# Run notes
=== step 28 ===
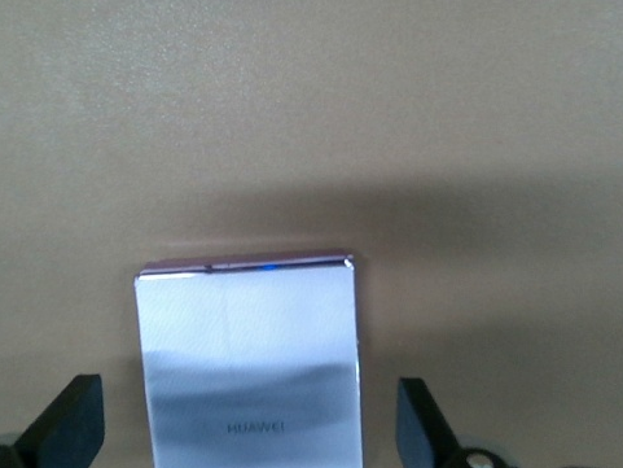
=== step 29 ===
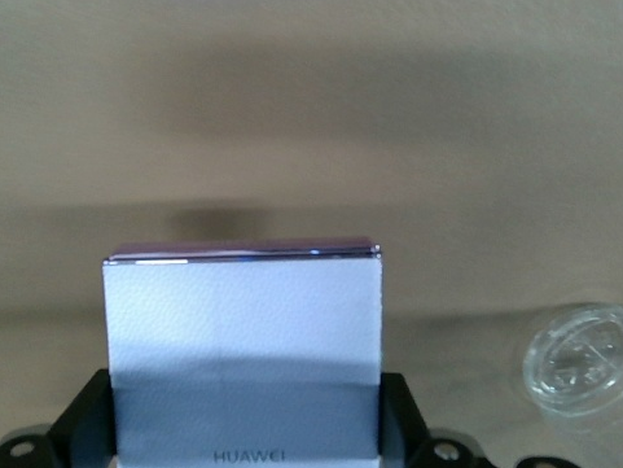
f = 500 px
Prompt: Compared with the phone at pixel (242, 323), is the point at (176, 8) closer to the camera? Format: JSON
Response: {"value": false}

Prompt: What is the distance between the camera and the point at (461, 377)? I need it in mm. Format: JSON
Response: {"value_mm": 247}

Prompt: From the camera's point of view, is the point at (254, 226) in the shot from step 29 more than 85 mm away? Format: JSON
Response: {"value": true}

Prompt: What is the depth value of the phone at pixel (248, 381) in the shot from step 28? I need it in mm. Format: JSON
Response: {"value_mm": 173}

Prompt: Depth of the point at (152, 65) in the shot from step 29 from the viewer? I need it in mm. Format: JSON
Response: {"value_mm": 166}

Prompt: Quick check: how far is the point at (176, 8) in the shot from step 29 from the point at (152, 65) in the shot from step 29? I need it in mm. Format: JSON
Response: {"value_mm": 21}

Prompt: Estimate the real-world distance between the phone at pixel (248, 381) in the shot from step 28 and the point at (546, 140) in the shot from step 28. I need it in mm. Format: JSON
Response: {"value_mm": 133}

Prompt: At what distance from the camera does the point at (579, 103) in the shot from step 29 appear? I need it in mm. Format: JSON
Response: {"value_mm": 201}

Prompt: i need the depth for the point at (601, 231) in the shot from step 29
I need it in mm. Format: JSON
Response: {"value_mm": 228}

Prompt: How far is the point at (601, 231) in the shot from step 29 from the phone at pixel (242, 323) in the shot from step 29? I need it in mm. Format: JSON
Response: {"value_mm": 177}

